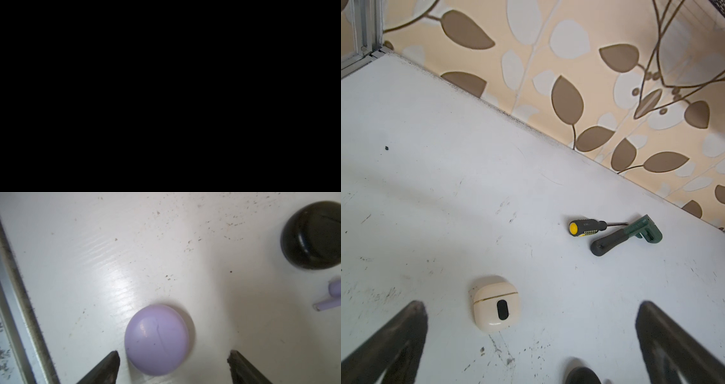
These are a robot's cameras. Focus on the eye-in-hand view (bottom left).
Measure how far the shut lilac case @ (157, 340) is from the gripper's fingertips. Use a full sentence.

From the end effector fingertips to the shut lilac case @ (157, 340) it is 0.019 m.

